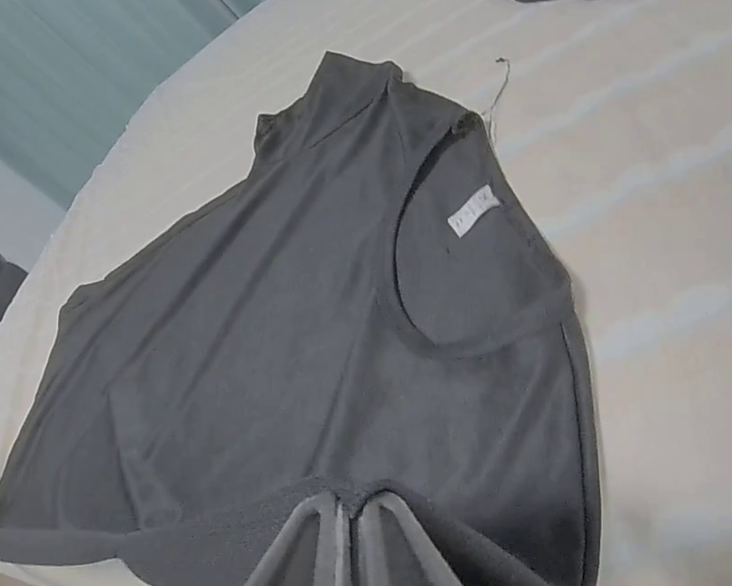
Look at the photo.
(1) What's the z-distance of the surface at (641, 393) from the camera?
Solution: It's roughly 16.8cm from the lens.
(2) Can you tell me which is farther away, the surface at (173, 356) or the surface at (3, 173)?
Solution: The surface at (3, 173) is more distant.
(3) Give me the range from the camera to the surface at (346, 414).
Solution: The camera is 24.2cm from the surface at (346, 414).
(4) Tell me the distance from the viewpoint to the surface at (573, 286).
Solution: 21.1cm, roughly.
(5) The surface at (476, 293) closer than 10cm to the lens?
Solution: No.
